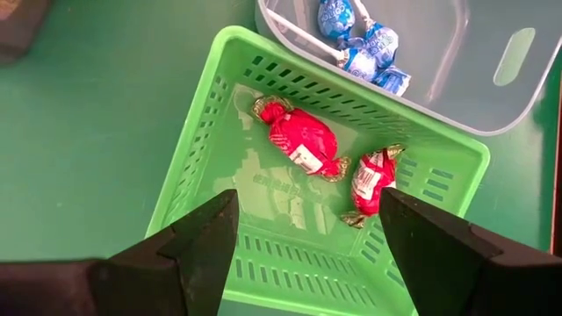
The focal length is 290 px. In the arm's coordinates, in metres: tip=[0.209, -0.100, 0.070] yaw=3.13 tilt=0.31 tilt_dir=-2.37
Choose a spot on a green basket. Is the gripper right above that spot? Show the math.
Green basket: pixel (211, 167)
Going straight down, the gripper lands at: (271, 170)
Gap right in the picture ≈ -0.036 m
Gap up in the picture ≈ 0.004 m
Picture right, in the arm's axes = (cos(yaw), sin(yaw)) = (cos(3.13), sin(3.13)) = (-1.000, 0.012)
Picture up, in the arm's axes = (-sin(yaw), cos(yaw)) = (-0.012, -1.000)
Move = gap right × picture right + gap up × picture up = -0.036 × (-1.000, 0.012) + 0.004 × (-0.012, -1.000) = (0.036, -0.004) m
New position = tip + move = (0.209, -0.100) + (0.036, -0.004) = (0.245, -0.104) m
Distance to move = √(0.036² + (-0.004)²) = 0.036 m
Lined up (within 0.02 m)? 0.036 ≥ 0.02, so no
